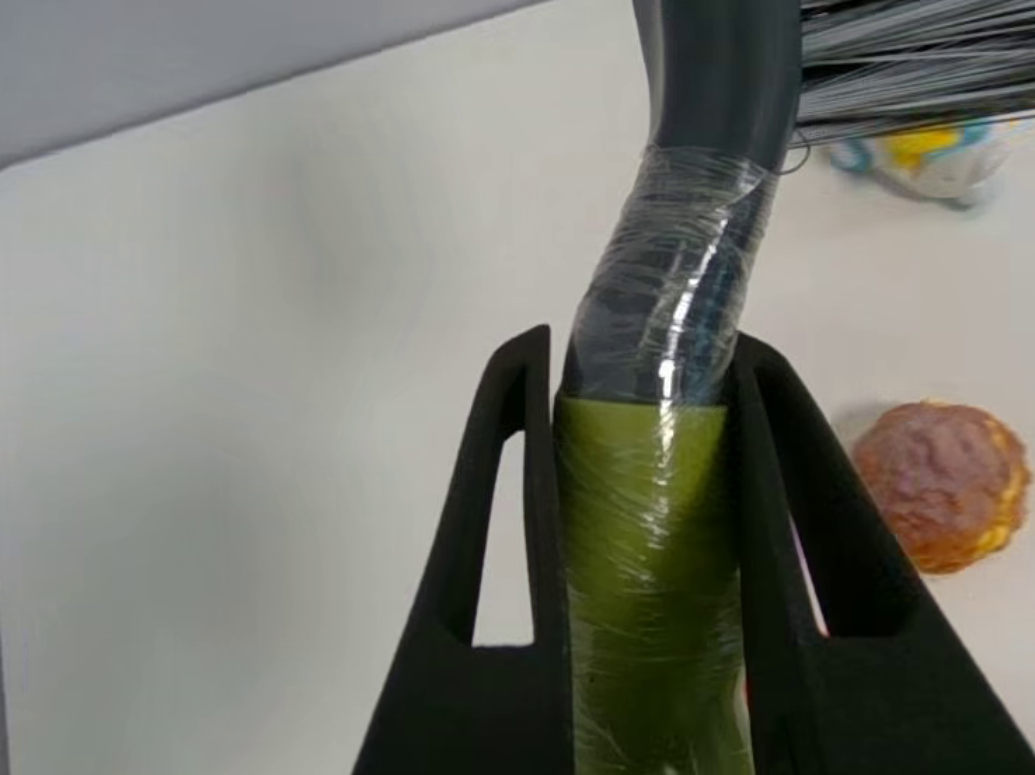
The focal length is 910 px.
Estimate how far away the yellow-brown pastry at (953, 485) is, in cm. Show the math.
True span ≈ 6.9 cm
Opposite edges: (911, 404), (988, 552)
Span in pixels = √((988 - 911)² + (552 - 404)²) = 167 px
Depth = focal length · true span / span in pixels = 910 · 6.9 / 167 = 37.6 cm
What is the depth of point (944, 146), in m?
0.432
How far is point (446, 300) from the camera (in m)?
0.495
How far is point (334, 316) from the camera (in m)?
0.500
